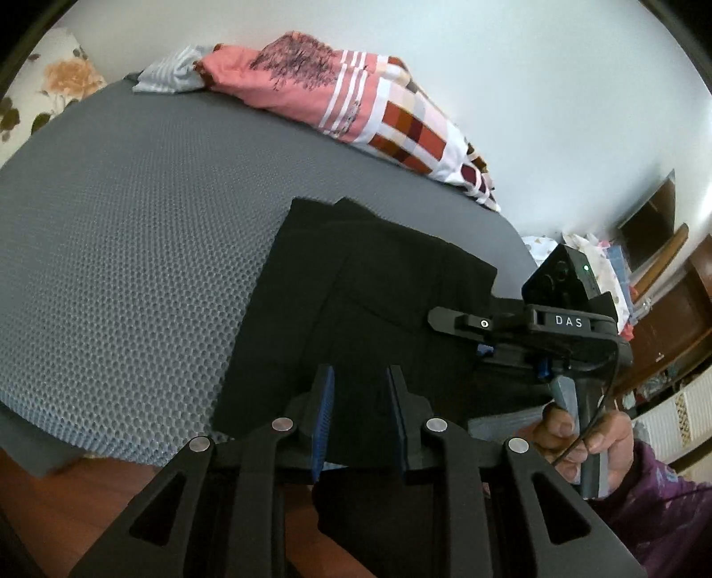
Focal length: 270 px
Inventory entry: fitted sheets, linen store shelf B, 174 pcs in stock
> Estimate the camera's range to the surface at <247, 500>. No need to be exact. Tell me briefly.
Close to 47mm.
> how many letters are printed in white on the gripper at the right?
There are three letters printed on it.
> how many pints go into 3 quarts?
3 quarts is 6 pints.
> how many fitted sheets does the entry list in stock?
174 pcs
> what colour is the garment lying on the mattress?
Black
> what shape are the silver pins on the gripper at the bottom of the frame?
The silver pins look round.
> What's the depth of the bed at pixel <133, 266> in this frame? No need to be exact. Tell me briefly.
Estimated at 160mm.
